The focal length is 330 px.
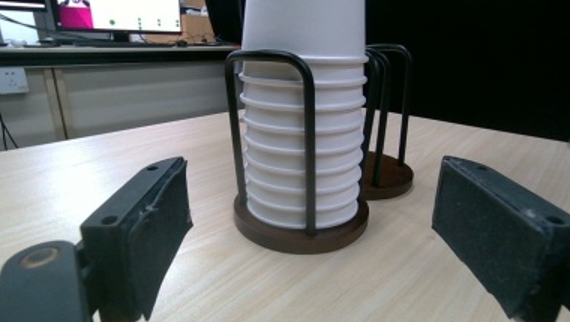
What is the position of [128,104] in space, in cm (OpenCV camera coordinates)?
(-69.2, -25.2, 141.5)

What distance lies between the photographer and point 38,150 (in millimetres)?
397

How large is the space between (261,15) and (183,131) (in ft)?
1.12

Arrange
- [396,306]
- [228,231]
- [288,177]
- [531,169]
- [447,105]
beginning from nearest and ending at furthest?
[396,306] < [288,177] < [228,231] < [531,169] < [447,105]

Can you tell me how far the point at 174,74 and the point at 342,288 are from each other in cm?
152.9

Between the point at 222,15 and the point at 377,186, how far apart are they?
1.74 metres

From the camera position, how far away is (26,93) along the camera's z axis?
45.27 inches

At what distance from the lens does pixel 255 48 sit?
196 millimetres

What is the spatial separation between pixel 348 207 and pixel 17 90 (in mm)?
1363

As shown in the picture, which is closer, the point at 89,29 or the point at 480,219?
the point at 480,219

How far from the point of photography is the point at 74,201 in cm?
27.8

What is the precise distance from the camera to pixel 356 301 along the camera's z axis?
0.595 ft

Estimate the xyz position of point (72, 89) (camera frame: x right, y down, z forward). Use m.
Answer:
(-0.833, -0.283, 1.249)

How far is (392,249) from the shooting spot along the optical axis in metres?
0.23

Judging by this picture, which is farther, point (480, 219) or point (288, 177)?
point (288, 177)

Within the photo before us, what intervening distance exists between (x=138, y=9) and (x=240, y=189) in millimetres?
1783

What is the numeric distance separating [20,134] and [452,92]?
1426 millimetres

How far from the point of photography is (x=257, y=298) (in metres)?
0.18

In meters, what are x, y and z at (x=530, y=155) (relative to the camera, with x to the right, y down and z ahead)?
(0.319, -0.008, 0.425)

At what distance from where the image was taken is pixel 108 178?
0.33 metres

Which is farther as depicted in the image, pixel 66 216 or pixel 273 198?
pixel 66 216

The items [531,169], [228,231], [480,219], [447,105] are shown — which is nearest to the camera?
[480,219]

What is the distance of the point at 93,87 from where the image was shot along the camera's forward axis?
4.263 ft
